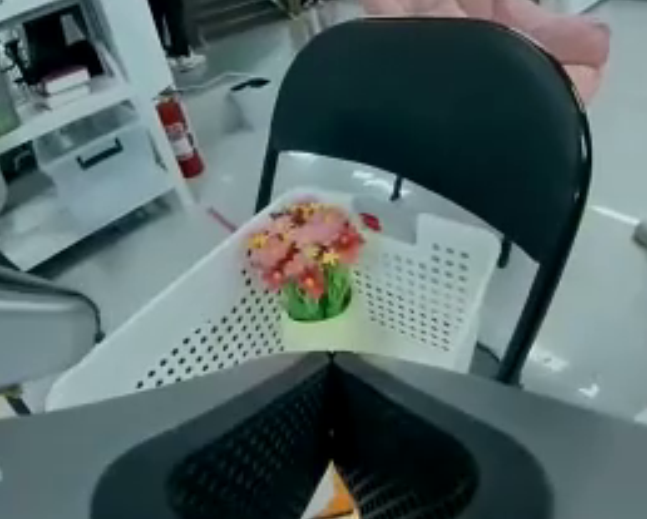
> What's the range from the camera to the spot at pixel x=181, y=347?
roughly 38.8 cm
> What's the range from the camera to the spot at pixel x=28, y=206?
roughly 138.6 cm
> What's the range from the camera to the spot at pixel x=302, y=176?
roughly 167.1 cm
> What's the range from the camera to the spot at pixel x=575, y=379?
roughly 80.1 cm
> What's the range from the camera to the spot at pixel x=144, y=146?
roughly 135.3 cm
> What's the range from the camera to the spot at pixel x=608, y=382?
roughly 77.1 cm
